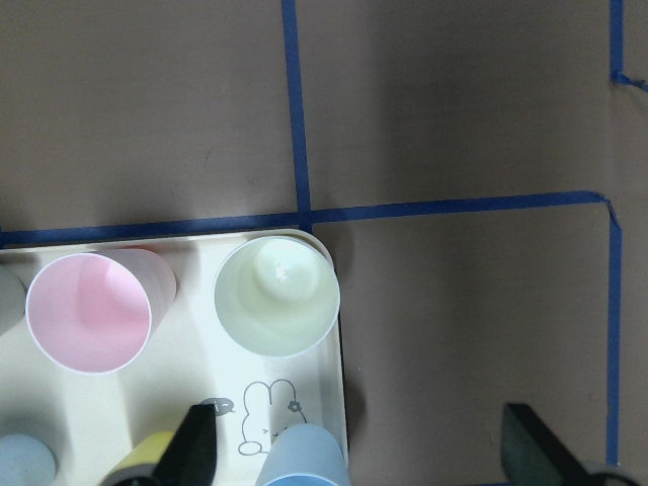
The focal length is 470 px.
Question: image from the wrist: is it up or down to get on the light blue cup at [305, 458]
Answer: Down

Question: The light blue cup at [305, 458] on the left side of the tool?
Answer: Yep

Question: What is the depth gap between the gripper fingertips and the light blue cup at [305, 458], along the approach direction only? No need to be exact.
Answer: 15 centimetres

